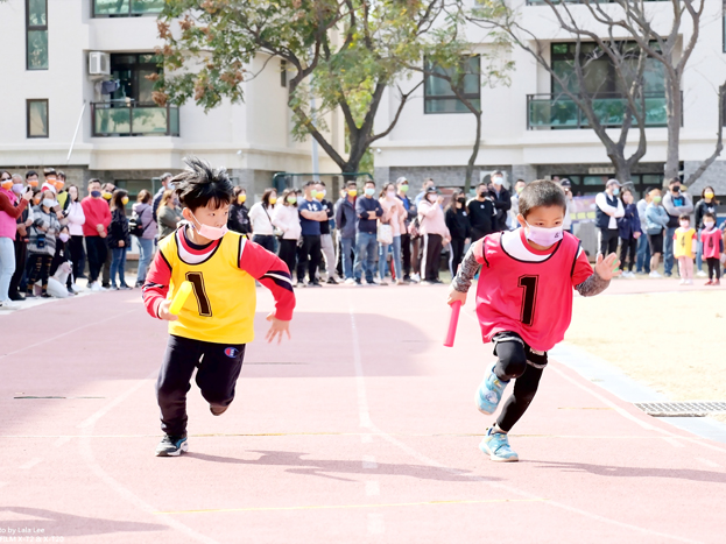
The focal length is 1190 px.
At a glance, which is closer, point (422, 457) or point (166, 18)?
point (422, 457)

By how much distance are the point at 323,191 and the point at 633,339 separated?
1088 cm

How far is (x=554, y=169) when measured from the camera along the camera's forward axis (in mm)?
35080

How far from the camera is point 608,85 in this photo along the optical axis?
35.4 m

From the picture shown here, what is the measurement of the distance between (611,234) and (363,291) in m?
5.88

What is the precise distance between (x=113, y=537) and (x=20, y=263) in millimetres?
13954

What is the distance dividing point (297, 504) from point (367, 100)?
3507cm

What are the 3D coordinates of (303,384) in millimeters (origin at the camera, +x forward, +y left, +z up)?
(9833, 489, -930)

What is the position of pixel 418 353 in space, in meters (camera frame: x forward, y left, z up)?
(12.11, -0.57, -0.83)

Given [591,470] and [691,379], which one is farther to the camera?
[691,379]

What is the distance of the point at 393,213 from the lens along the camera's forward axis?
2287 cm

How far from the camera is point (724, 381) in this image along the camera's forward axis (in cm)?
991

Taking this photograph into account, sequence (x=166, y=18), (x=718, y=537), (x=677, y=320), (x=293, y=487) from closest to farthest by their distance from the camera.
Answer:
(x=718, y=537) < (x=293, y=487) < (x=677, y=320) < (x=166, y=18)

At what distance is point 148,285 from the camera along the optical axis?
6725 mm

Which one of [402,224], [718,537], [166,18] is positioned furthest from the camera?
[166,18]

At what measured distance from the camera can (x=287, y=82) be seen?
4087 cm

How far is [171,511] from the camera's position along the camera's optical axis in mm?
5398

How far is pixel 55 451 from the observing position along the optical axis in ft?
22.6

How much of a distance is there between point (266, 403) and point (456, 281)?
273cm

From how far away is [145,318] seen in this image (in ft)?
51.8

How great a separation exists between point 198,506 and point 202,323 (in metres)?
1.38

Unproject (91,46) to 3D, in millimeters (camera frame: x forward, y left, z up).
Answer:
(36194, 8213, 6839)

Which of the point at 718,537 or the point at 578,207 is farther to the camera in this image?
the point at 578,207
